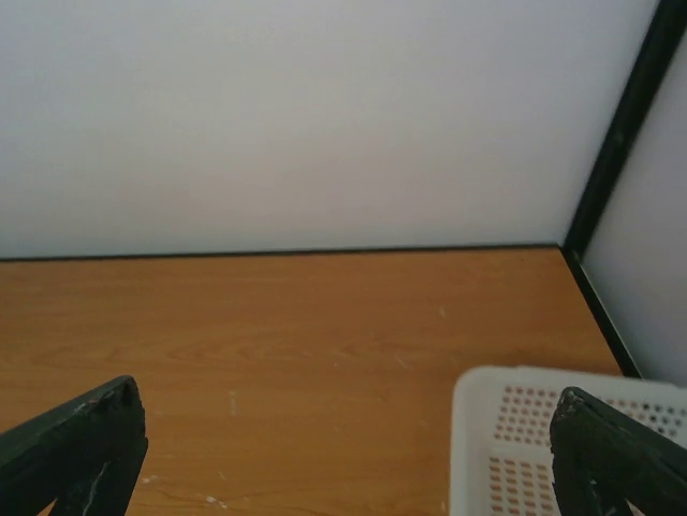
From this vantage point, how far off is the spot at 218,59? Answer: 538 mm.
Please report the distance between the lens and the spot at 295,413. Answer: 508 mm.
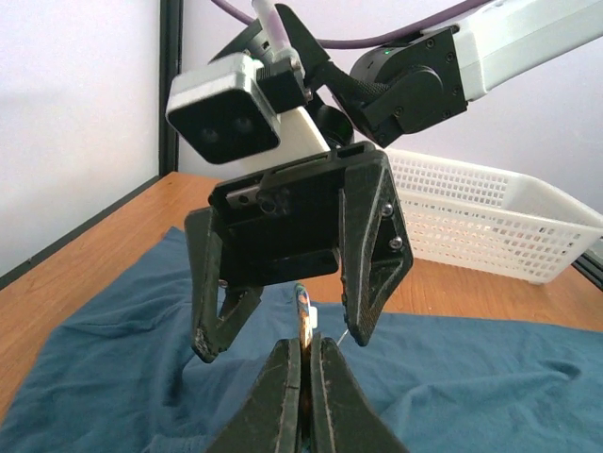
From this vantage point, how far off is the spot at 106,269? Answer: 389 mm.
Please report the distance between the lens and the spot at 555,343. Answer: 385 mm.
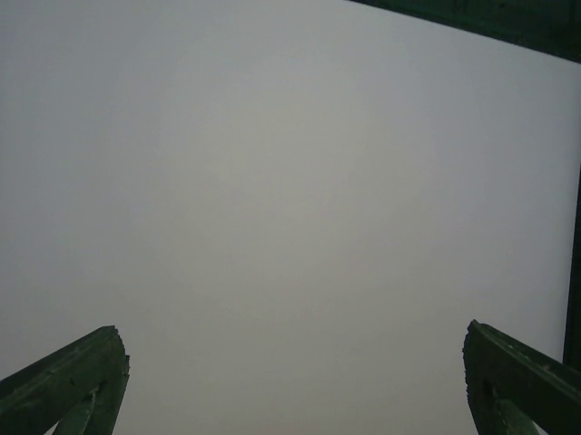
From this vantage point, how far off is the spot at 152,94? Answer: 568 mm.
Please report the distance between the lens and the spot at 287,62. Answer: 622 mm.
